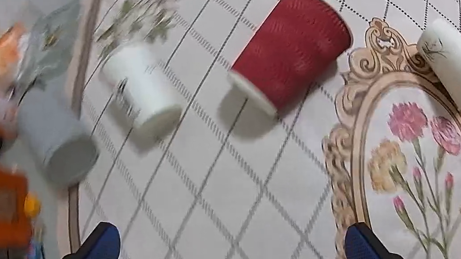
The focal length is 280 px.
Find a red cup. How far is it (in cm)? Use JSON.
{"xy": [289, 57], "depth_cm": 22.2}
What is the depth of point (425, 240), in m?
0.211
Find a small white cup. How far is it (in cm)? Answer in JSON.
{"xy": [142, 91], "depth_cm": 25.5}
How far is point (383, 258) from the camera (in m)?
0.083
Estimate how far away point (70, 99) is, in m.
0.344
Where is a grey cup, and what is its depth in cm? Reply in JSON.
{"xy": [57, 140], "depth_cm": 24.9}
